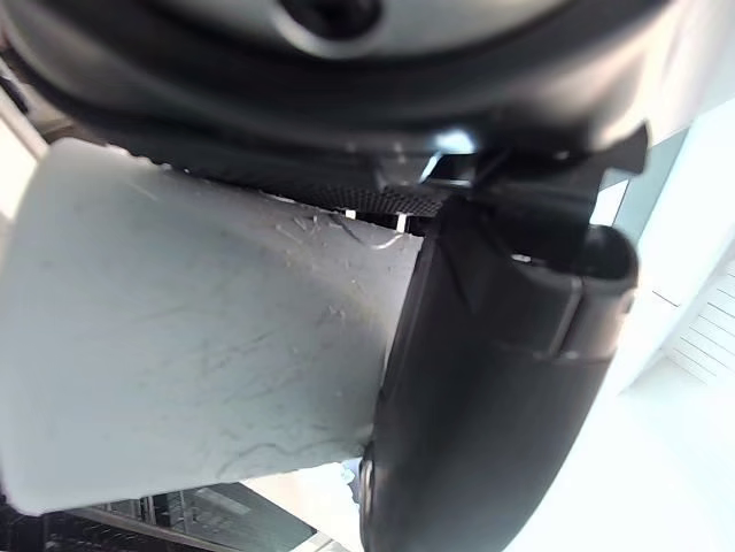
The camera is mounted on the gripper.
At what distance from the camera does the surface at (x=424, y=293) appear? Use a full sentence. The surface at (x=424, y=293) sits 6.0 centimetres from the camera.
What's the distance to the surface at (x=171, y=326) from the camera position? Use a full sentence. The range from the camera to the surface at (x=171, y=326) is 7.0 centimetres.
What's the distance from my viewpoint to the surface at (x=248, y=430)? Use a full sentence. The depth of the surface at (x=248, y=430) is 7.5 centimetres.
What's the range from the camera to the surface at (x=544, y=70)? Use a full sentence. The distance between the lens and the surface at (x=544, y=70) is 4.2 centimetres.
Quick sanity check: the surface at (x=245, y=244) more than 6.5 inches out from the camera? no
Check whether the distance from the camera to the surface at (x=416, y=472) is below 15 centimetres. yes
